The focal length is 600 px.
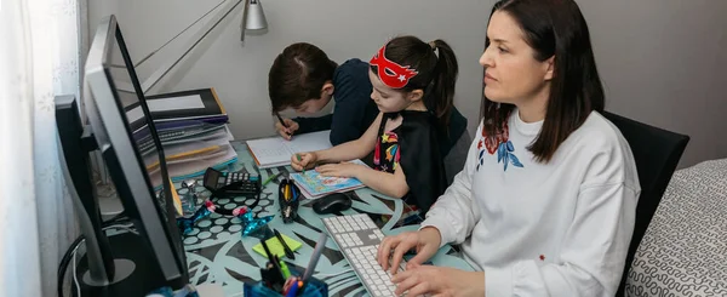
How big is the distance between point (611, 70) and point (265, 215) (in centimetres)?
200

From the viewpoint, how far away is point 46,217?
989 millimetres

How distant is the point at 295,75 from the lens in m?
1.85

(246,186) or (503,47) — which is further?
(246,186)

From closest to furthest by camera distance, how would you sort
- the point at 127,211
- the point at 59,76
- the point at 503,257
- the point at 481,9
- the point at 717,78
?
1. the point at 127,211
2. the point at 59,76
3. the point at 503,257
4. the point at 481,9
5. the point at 717,78

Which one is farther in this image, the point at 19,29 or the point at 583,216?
the point at 583,216

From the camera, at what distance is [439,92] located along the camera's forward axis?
1.60 metres

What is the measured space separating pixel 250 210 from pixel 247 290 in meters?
0.50

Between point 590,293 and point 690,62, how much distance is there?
2.27 metres

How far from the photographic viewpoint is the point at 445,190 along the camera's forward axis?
1.50 metres

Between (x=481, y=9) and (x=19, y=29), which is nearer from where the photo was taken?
(x=19, y=29)

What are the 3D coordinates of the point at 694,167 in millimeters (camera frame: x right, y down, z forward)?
(1187, 69, 2145)

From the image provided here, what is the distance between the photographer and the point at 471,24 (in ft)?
7.78

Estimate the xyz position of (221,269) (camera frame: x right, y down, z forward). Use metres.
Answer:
(-0.26, 0.22, 1.09)

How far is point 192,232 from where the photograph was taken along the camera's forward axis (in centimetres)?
124

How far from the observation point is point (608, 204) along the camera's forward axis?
1041 mm

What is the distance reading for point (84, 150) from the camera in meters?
0.93

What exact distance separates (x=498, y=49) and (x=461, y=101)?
4.56 feet

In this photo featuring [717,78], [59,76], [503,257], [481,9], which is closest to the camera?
[59,76]

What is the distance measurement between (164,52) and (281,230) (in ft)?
3.20

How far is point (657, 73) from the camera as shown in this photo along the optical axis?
9.25 ft

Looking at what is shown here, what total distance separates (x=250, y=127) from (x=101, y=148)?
145cm

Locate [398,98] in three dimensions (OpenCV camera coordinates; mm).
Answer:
(91, -131, 1573)
